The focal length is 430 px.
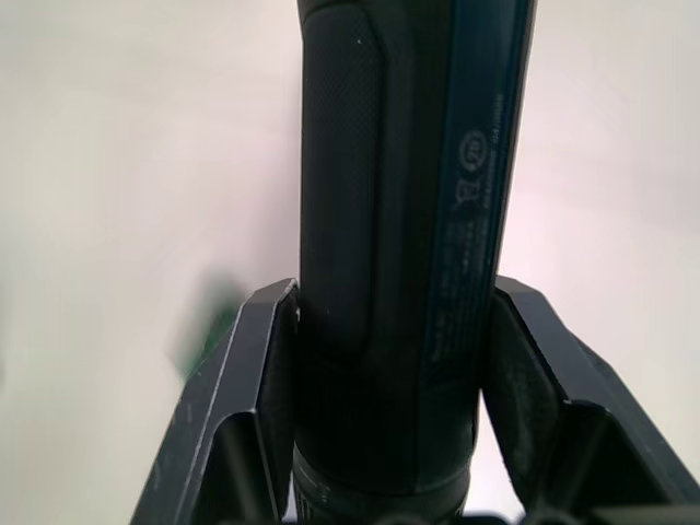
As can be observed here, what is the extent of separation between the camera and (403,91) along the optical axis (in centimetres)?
6.1

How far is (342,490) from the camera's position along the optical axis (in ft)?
0.263

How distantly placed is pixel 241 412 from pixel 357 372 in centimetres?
2.2

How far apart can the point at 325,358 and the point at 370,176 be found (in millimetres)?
33

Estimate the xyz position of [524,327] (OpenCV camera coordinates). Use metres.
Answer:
(0.028, 0.011, 0.068)

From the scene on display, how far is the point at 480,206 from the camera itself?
6.6 cm

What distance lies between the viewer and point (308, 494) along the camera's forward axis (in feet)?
0.276

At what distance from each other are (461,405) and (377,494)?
23 mm

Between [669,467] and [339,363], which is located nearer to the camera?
[669,467]

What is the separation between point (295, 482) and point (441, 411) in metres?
0.036

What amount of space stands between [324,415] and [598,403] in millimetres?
45

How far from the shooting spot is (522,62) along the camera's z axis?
0.209 feet

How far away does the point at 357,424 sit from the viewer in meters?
0.075

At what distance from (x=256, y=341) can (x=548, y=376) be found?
0.044m

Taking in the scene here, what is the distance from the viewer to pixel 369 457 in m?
0.076

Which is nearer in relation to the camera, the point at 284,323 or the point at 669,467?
the point at 669,467

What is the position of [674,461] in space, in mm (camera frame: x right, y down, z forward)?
(41, 26, 54)

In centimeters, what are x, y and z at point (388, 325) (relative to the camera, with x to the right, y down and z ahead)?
(0.6, 1.1, 6.9)

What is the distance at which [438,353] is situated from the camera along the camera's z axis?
2.77 inches

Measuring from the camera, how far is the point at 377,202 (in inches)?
2.59
